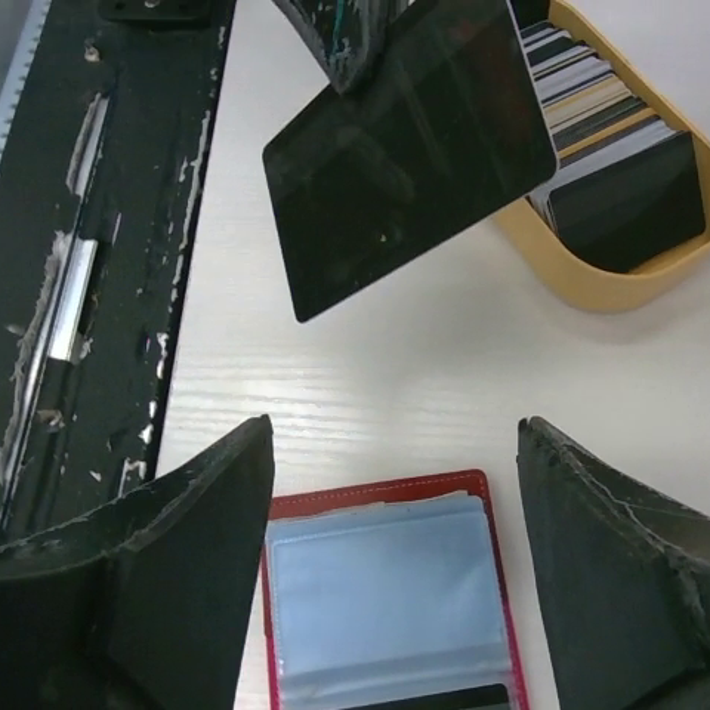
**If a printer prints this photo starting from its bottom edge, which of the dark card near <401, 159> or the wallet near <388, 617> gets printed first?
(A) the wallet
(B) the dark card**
(A)

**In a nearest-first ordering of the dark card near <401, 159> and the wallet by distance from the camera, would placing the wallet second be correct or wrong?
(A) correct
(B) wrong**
(A)

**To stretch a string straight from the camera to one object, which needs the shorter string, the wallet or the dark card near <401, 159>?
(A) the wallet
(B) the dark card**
(B)

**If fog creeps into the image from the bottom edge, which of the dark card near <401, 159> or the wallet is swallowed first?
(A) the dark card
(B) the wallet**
(B)

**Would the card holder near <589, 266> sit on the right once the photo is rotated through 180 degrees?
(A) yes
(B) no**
(B)

